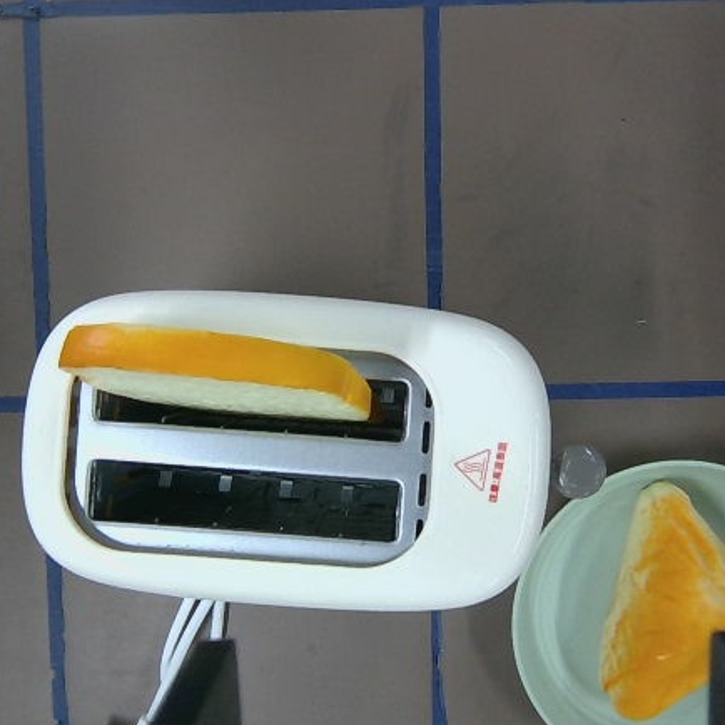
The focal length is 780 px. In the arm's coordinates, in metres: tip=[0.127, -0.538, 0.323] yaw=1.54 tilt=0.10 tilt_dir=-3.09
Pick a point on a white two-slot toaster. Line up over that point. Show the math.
White two-slot toaster: pixel (410, 508)
Where the gripper would land: (445, 508)
Error right in the image ≈ -0.015 m
Error up in the image ≈ 0.000 m
Image right, in the arm's axes = (cos(yaw), sin(yaw)) = (cos(1.54), sin(1.54)) = (0.031, 1.000)
Image up, in the arm's axes = (-sin(yaw), cos(yaw)) = (-1.000, 0.031)
Move = error right · image right + error up · image up = -0.015 · (0.031, 1.000) + 0.000 · (-1.000, 0.031) = (0.000, -0.015) m
Goal = tip + move = (0.127, -0.538) + (0.000, -0.015) = (0.127, -0.553) m
Distance to move = √(0.000² + (-0.015)²) = 0.015 m
Lined up before moving (within 0.02 m)? 0.015 < 0.02, so yes
